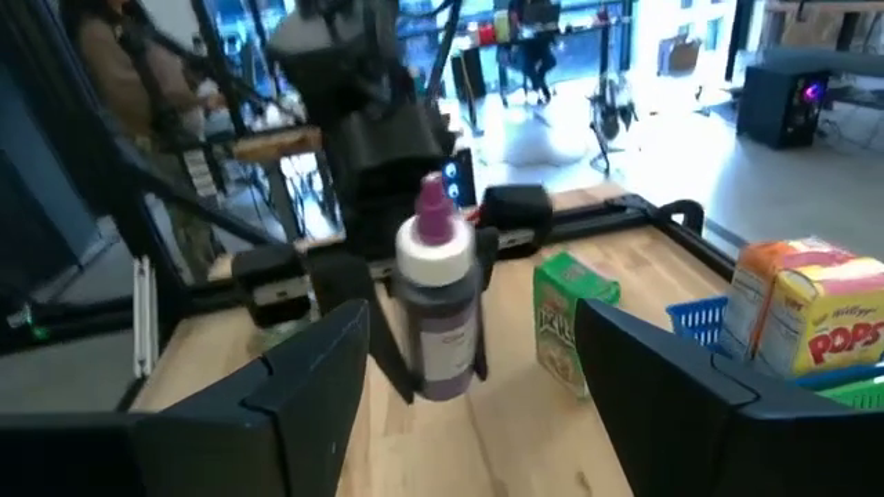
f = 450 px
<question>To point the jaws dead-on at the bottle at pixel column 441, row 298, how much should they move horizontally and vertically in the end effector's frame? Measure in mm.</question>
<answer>10 mm to the left and 21 mm down</answer>
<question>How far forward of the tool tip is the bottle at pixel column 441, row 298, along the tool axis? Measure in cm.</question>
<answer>5.4 cm</answer>
